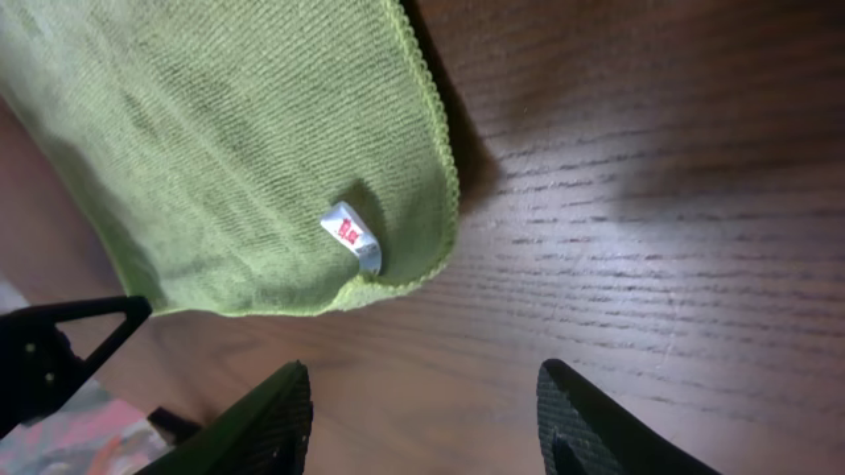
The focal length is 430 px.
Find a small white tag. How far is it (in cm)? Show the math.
Pixel: (341, 222)
Edges: (331, 210), (380, 266)
Apparent size = √((380 − 331)² + (266 − 210)²) = 74 px
True size ≈ 2.5 cm
Distance = focal length × true size / apparent size = 430 × 2.5 / 74 = 14.5 cm
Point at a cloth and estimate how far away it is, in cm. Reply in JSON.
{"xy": [221, 114], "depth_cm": 16.1}
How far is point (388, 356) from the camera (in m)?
0.20
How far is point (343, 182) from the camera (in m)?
0.15
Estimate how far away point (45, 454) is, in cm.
99.4
